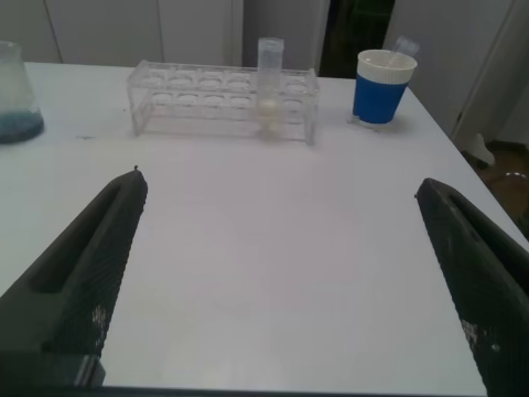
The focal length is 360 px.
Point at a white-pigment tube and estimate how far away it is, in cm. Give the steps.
Position in the image: (269, 89)
Endpoints: (267, 138), (271, 38)
Apparent span = sqrt((271 - 267)**2 + (138 - 38)**2) = 100 px
True span ~ 12.3 cm
Distance from the camera = focal length * true span / apparent span = 360 * 12.3 / 100 = 44.3 cm
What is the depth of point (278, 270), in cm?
30.9
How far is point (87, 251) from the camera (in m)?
0.087
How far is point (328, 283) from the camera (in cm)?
30.1
